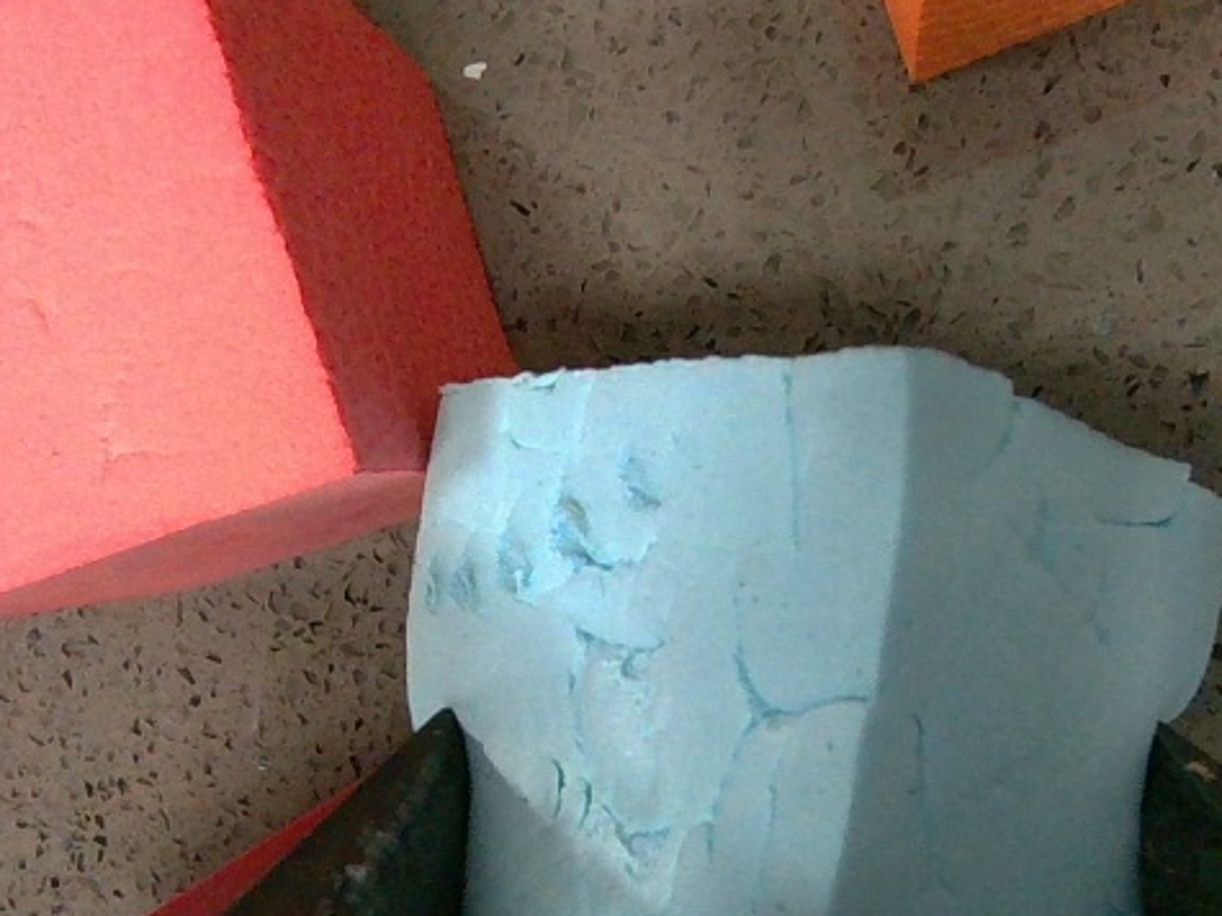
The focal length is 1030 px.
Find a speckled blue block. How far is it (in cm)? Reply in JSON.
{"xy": [811, 647], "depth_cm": 7.6}
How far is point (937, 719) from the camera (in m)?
0.078
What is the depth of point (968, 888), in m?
0.080
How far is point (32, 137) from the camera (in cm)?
8.9
